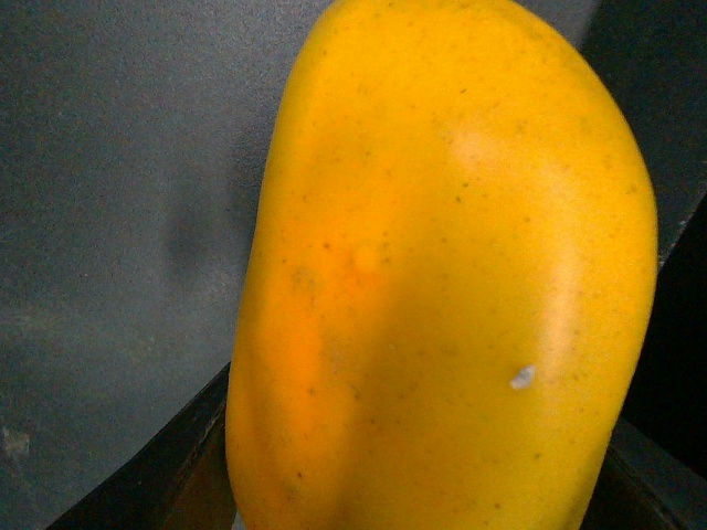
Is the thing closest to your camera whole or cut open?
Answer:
It looks whole
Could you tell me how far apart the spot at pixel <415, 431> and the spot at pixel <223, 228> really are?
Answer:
3.4 inches
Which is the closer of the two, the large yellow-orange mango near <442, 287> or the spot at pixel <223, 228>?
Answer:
the large yellow-orange mango near <442, 287>
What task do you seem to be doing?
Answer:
Picking up or handling a fruit
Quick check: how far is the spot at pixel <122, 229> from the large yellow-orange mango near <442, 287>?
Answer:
4.0 inches
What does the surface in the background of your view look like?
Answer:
It is a dark grey, smooth-looking surface with a few pale scuffs.
